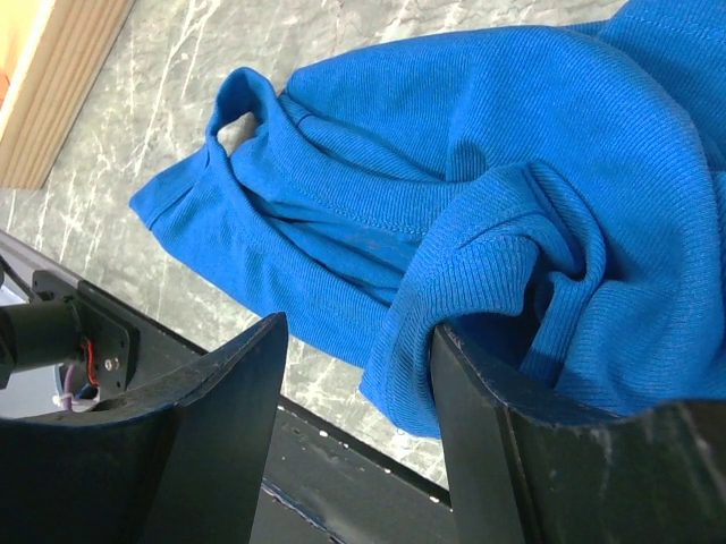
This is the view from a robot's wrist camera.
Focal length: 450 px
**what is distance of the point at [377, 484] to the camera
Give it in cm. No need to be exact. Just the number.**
26

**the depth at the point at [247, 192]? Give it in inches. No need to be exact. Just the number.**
10

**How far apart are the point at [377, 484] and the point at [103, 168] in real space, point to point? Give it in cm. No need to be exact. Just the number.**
37

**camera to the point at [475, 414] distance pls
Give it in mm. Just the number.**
80

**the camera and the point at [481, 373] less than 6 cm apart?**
No.

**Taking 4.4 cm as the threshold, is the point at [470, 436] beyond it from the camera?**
Yes.

